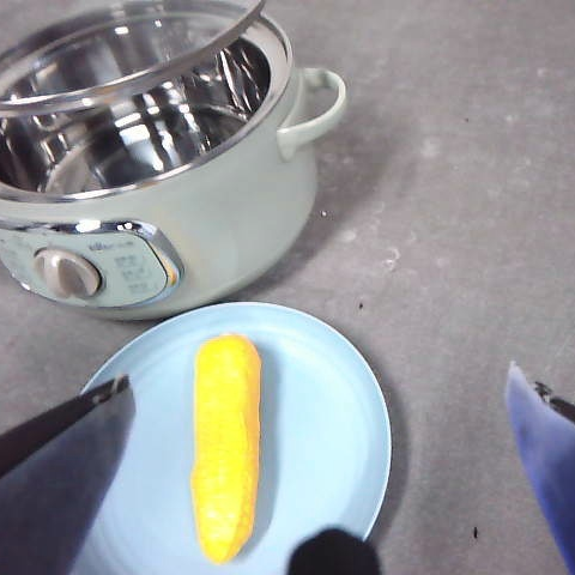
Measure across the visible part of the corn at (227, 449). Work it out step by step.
True size ≈ 3.5 cm
Opposite edges: (195, 448), (257, 450)
Size in pixels = sqrt((257 - 195)^2 + (450 - 448)^2) = 62 px
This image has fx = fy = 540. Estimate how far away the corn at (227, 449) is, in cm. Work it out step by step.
Distance from the camera = focal length * true size / size in pixels = 540 * 3.5 / 62 = 30.5 cm
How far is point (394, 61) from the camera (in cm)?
58.8
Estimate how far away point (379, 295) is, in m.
0.400
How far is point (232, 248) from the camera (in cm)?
35.7
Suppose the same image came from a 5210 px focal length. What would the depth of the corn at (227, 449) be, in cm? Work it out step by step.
Distance from the camera = focal length * true size / size in pixels = 5210 * 3.5 / 62 = 294.1 cm
